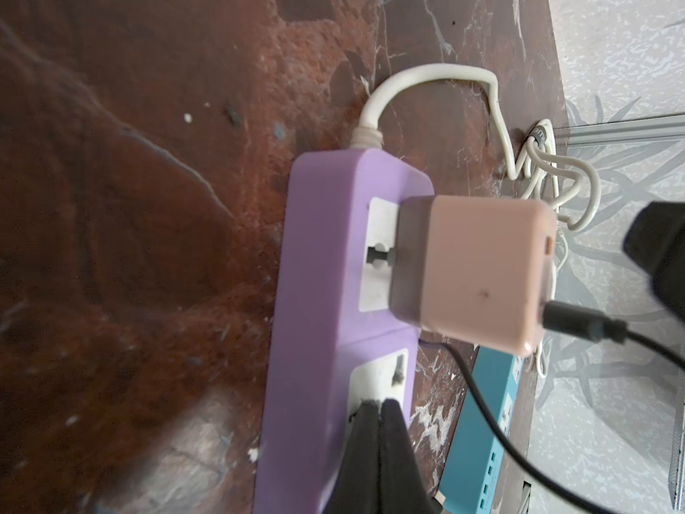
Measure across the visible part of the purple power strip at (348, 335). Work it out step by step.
True size ~ 5.5 cm
Endpoints: (273, 327), (416, 343)
Size in pixels = sqrt((416 - 273)**2 + (343 - 327)**2) = 144 px
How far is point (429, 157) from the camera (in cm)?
17.8
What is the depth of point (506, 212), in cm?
8.2
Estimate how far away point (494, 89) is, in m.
0.233
